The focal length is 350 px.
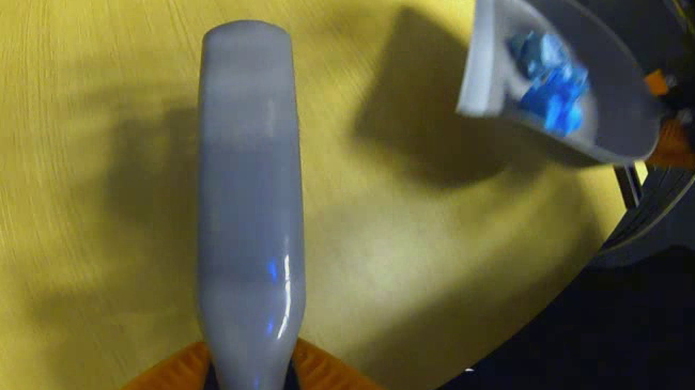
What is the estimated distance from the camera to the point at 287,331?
9.8cm

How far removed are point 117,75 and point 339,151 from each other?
0.15 metres

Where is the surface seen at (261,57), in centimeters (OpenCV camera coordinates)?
(-2.9, -5.7, 11.3)

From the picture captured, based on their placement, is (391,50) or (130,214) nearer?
(130,214)

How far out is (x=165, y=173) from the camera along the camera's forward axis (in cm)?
16.2

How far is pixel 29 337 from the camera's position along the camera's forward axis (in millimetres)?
115

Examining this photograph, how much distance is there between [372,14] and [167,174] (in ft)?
0.67

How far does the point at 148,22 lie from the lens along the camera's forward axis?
0.17 metres

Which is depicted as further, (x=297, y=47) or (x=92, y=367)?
(x=297, y=47)

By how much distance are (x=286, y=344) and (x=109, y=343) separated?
0.12 metres

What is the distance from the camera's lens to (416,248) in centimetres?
21.0

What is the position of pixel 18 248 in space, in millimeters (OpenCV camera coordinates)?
(-177, 37, 122)

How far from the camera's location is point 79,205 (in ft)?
0.46

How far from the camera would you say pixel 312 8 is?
215 millimetres

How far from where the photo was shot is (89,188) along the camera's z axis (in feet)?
0.47

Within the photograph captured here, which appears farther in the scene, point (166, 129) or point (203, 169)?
point (166, 129)

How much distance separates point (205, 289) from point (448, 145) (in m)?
0.19

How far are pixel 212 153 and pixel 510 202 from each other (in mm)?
225

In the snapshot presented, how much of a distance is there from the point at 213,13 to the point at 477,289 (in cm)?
28.1

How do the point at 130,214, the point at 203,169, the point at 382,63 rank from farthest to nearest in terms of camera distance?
1. the point at 382,63
2. the point at 130,214
3. the point at 203,169

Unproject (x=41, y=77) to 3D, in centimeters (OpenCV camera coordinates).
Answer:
(-18.5, -8.6, 13.7)

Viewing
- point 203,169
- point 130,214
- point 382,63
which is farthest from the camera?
point 382,63

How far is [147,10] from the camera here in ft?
0.56
